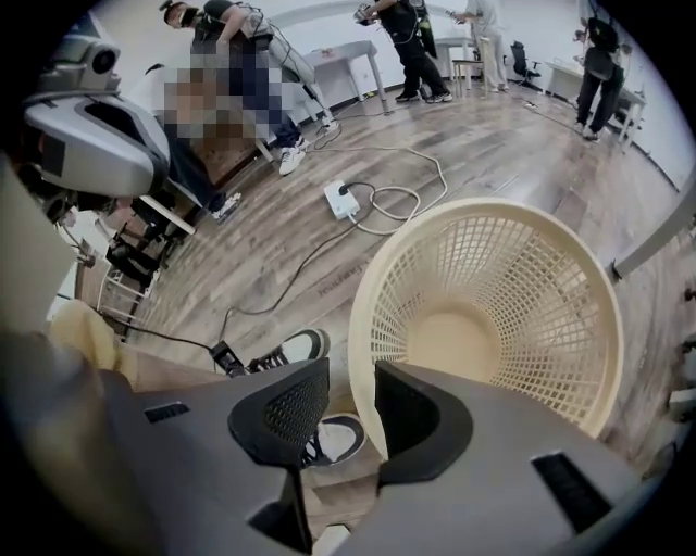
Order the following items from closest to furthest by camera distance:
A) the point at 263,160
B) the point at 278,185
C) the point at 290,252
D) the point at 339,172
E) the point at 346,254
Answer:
the point at 346,254, the point at 290,252, the point at 339,172, the point at 278,185, the point at 263,160

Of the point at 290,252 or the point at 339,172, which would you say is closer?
the point at 290,252

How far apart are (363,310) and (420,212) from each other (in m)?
0.464

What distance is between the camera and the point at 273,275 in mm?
589

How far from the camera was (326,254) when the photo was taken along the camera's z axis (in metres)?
0.537

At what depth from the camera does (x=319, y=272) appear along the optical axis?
1.700ft

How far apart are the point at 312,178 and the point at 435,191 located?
0.636 meters

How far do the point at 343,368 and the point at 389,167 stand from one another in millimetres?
780

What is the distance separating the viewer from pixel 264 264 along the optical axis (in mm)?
632

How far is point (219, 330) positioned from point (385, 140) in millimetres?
1288

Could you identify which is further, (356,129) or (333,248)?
(356,129)

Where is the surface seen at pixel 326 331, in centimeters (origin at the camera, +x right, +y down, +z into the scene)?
(-6.7, 14.2, 42.7)

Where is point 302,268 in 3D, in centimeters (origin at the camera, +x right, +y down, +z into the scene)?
(-16.8, -3.6, 54.9)

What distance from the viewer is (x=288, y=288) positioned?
536 mm

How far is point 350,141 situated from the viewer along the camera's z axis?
0.881 meters

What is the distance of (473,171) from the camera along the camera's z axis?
48.2 centimetres

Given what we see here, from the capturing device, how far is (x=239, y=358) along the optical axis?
489mm

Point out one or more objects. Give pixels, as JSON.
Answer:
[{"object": "empty wastebasket", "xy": [511, 315]}]
